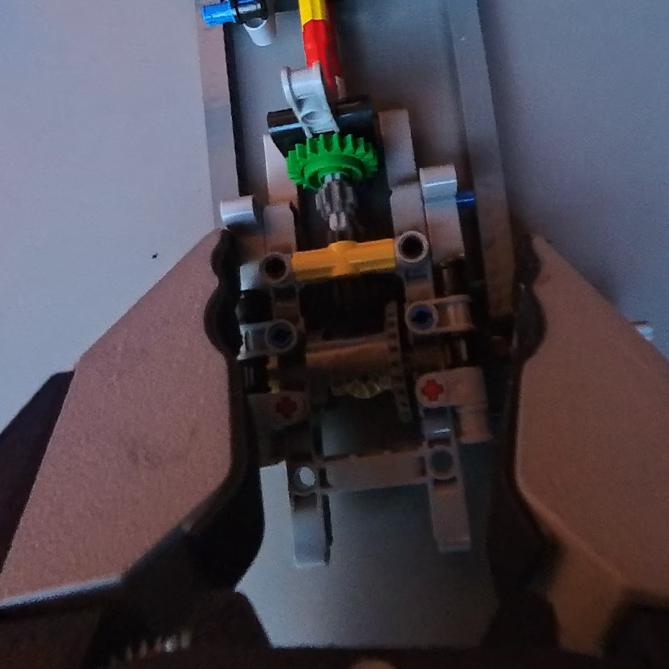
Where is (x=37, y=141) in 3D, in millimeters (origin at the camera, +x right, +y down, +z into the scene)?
(-87, -58, 175)

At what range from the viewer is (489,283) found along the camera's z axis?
143 millimetres

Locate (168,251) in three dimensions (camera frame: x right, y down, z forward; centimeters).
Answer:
(-4.6, -2.5, 16.6)

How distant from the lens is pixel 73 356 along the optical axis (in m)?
0.166

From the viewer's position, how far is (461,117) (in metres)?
0.159

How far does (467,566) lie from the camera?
0.146 m

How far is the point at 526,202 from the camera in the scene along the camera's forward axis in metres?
0.154

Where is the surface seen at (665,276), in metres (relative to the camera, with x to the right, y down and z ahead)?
(0.088, -0.016, 0.147)

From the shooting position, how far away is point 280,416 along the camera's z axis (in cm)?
13.3

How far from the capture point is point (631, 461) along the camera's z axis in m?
0.074

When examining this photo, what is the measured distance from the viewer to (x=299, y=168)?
134mm

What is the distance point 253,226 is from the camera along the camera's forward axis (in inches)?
5.61
